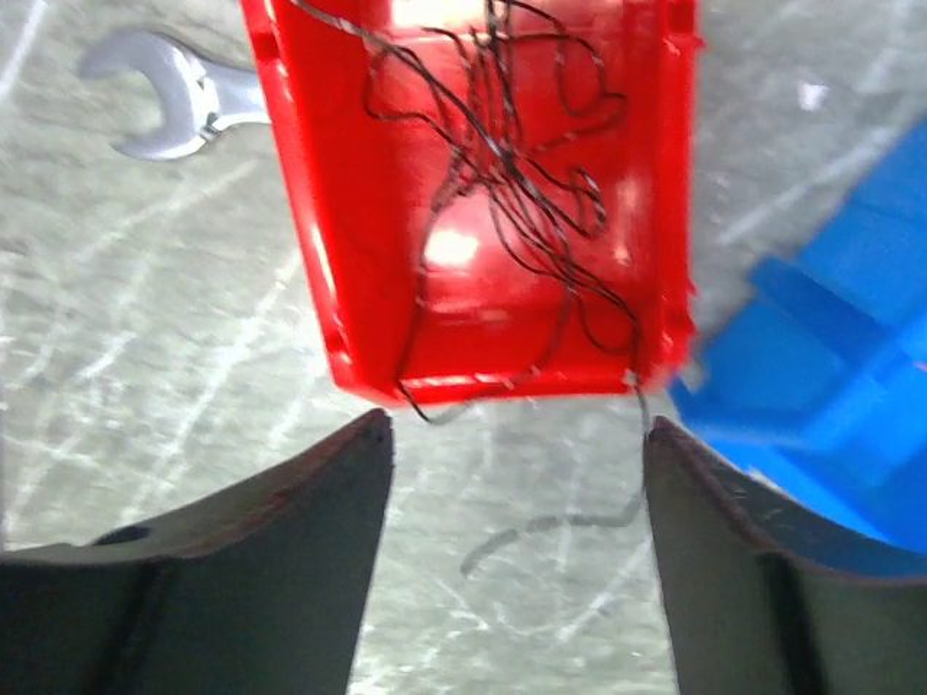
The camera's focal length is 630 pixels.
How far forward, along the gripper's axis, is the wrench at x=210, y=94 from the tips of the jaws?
Close to 151 mm.

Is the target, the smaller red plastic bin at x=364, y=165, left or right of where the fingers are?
Left!

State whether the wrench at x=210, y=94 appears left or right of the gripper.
Left.

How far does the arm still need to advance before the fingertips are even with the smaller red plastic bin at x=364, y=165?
Roughly 109 mm.

